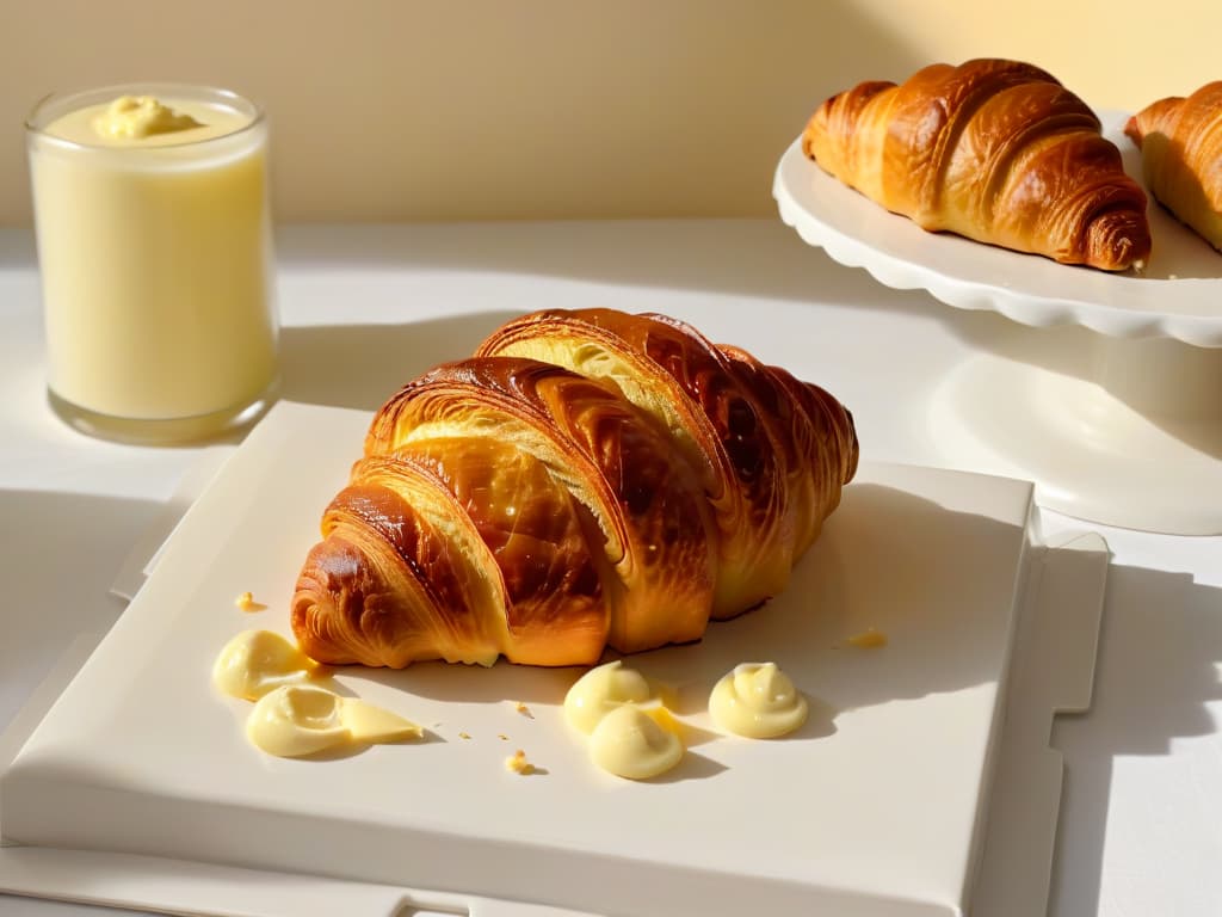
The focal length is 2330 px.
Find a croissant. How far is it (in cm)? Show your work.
Pixel: (569, 500)
Endpoints: (301, 578), (849, 417)
Apparent span = sqrt((849 - 301)^2 + (578 - 417)^2) = 571 px
True span ≈ 14.2 cm
Depth = focal length * true span / apparent span = 2330 * 14.2 / 571 = 57.9 cm
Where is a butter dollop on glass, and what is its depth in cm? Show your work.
Pixel: (140, 118)
Endpoints: (93, 119), (202, 123)
Apparent span = sqrt((202 - 93)^2 + (123 - 119)^2) = 109 px
True span ≈ 3.2 cm
Depth = focal length * true span / apparent span = 2330 * 3.2 / 109 = 68.4 cm
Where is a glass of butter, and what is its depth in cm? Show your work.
Pixel: (155, 259)
Endpoints: (139, 86), (172, 441)
Apparent span = sqrt((172 - 139)^2 + (441 - 86)^2) = 357 px
True span ≈ 10.7 cm
Depth = focal length * true span / apparent span = 2330 * 10.7 / 357 = 69.8 cm
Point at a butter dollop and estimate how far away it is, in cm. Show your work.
Pixel: (320, 721)
Endpoints: (247, 719), (423, 730)
Apparent span = sqrt((423 - 247)^2 + (730 - 719)^2) = 176 px
True span ≈ 4.2 cm
Depth = focal length * true span / apparent span = 2330 * 4.2 / 176 = 55.6 cm
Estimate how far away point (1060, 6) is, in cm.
83.3
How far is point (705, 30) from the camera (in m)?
0.859
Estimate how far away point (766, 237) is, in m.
0.883
